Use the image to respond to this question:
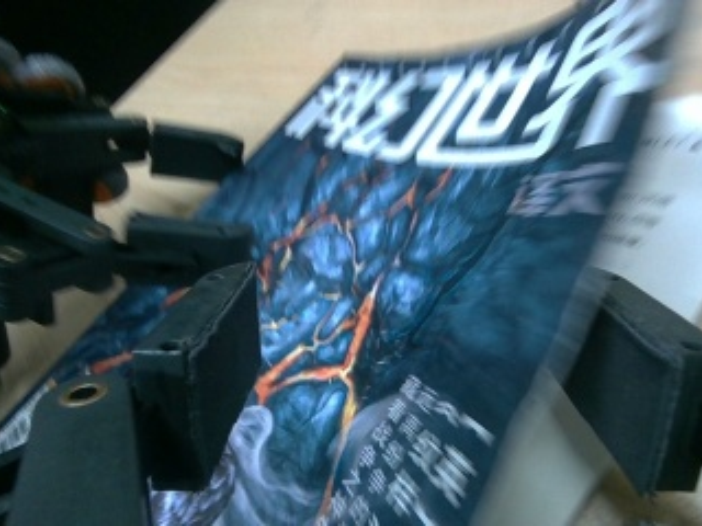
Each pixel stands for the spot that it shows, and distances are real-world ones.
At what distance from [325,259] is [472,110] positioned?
7.4cm

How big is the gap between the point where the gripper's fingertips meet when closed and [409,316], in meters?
0.02

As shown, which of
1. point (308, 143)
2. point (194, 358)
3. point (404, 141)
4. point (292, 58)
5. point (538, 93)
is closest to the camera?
point (194, 358)

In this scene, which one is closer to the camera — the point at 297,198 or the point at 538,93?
the point at 538,93

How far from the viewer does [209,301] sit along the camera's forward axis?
83mm

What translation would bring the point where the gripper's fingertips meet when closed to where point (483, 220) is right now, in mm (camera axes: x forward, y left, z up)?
(23, -26, 19)

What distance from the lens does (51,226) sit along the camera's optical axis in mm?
138

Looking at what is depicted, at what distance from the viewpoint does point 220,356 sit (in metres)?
0.08

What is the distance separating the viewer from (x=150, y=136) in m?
0.21

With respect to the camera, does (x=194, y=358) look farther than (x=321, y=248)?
No

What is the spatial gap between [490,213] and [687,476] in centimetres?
8.3

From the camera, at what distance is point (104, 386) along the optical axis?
0.07m

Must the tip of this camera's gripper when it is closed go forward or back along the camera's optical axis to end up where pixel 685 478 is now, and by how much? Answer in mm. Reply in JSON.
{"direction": "back", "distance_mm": 46}

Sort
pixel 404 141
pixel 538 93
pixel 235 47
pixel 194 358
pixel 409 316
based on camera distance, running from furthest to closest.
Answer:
pixel 235 47 → pixel 404 141 → pixel 538 93 → pixel 409 316 → pixel 194 358

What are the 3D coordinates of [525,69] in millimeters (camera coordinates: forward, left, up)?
(163, -61, 67)

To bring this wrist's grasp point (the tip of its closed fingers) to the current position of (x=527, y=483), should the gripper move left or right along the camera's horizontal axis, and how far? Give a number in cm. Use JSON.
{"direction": "right", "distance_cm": 2.6}

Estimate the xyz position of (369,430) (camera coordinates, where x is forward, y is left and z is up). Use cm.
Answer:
(11.5, -0.5, -4.0)

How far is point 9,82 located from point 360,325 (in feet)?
0.56

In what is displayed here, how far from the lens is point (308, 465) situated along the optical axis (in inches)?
4.74

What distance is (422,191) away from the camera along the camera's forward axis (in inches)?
6.15

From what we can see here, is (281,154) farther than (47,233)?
Yes

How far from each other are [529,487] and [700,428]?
4.8cm

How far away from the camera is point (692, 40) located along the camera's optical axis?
0.497 feet

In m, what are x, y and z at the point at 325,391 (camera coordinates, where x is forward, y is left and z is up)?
(0.130, 0.007, -0.035)

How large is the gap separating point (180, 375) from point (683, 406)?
0.07m

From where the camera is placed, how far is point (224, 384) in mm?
79

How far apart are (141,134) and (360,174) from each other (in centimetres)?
10.1
